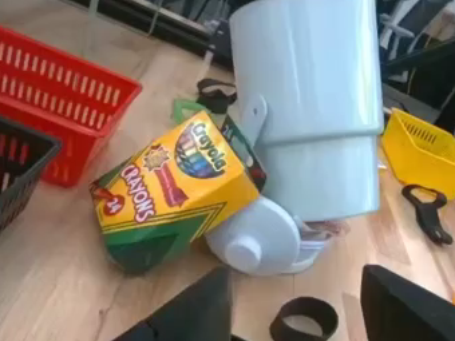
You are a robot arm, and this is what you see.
<question>Find the depth of the yellow crayon box seen at <177, 189>.
A: 0.164 m
B: 0.277 m</question>
<answer>B</answer>
<question>Compute the real length of the yellow crayon box seen at <177, 189>.
A: 0.111 m
B: 0.224 m
C: 0.055 m</question>
<answer>A</answer>
